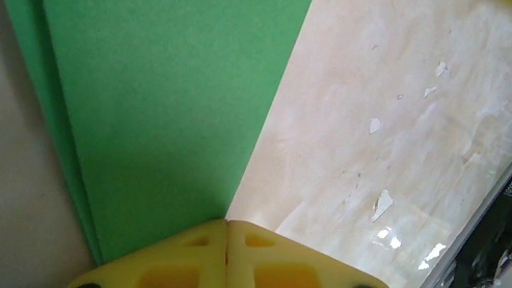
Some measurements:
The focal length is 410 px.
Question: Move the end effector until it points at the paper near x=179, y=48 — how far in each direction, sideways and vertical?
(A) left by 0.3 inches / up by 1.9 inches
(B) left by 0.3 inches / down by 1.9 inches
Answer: A

